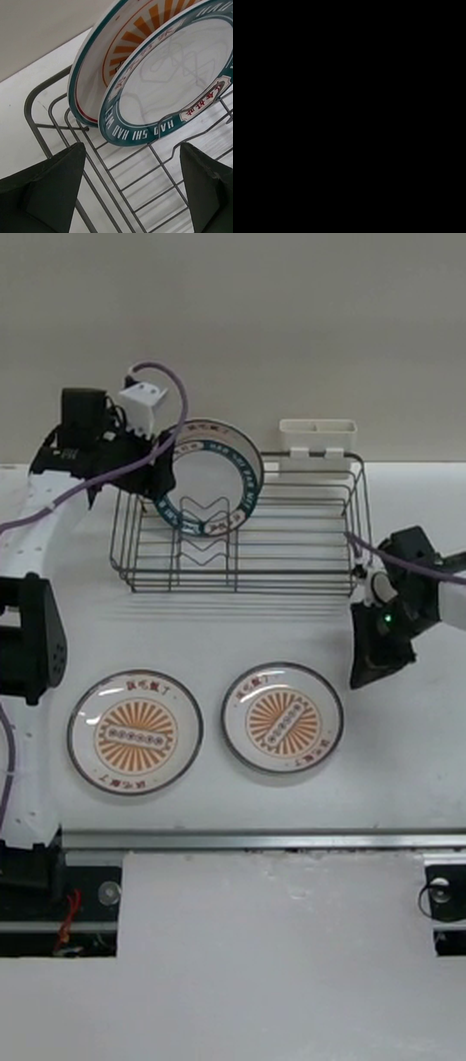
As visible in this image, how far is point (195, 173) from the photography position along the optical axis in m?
0.102

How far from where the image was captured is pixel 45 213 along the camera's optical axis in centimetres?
9.0

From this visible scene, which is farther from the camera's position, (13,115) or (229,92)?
(13,115)

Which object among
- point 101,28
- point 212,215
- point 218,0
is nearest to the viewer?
point 212,215

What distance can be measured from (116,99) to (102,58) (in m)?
0.039

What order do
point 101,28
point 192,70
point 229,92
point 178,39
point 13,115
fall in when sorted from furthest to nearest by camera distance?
point 13,115 > point 229,92 > point 192,70 > point 178,39 > point 101,28

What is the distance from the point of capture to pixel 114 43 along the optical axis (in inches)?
5.64

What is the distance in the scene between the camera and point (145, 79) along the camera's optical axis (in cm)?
19.4

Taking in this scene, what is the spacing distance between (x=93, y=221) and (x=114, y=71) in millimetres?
204

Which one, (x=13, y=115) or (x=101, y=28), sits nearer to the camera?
(x=101, y=28)

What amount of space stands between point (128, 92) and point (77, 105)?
1.84 inches

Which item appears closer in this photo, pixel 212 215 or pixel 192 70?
pixel 212 215

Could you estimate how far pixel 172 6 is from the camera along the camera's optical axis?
14.6cm

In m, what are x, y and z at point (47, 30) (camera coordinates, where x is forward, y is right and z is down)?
(0.276, -0.084, -0.104)

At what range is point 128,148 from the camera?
0.287 meters

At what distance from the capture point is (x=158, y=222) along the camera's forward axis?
0.894 feet

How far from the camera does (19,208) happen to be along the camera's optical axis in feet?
0.239

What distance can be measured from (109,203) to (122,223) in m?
0.031

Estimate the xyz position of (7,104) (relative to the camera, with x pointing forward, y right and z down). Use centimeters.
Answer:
(31.2, -14.6, -1.6)

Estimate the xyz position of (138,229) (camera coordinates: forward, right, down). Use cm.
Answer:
(27.4, 2.8, 14.7)

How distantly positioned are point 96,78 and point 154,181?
17.6cm

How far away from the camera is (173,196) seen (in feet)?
0.903

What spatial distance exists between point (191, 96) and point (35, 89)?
0.540ft
